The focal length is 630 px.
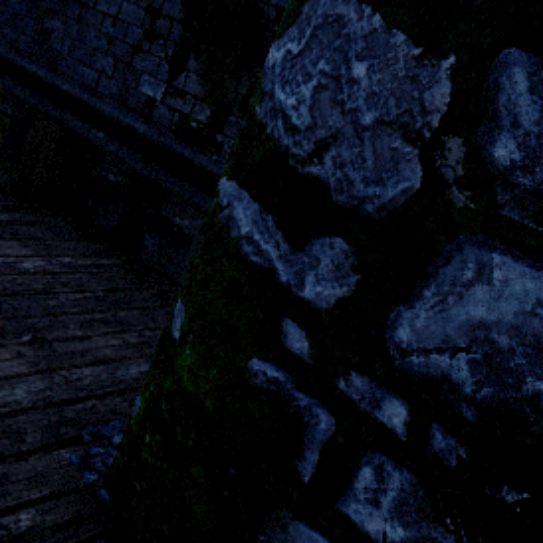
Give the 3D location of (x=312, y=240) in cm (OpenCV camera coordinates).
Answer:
(15, -13, 255)

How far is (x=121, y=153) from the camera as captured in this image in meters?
6.15

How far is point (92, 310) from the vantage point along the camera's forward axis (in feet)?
17.5

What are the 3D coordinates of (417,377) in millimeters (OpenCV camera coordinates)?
(481, 350, 2323)

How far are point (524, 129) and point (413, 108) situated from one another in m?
0.38

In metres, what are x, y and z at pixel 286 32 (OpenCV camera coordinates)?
(0.05, -1.03, 2.68)

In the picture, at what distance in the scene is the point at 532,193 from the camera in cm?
207

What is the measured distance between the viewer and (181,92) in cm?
560

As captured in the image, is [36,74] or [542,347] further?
[36,74]

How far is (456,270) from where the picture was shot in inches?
87.5

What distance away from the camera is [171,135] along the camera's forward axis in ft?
18.7

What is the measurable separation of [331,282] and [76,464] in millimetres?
2059

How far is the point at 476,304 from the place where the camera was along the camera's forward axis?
7.18 feet

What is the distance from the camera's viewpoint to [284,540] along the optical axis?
2.69 metres

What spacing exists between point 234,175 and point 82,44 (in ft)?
14.1

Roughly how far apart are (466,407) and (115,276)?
445 centimetres

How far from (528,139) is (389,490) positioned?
1.28 m

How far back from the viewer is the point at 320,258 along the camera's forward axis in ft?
8.30

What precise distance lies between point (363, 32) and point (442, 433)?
1.45 metres
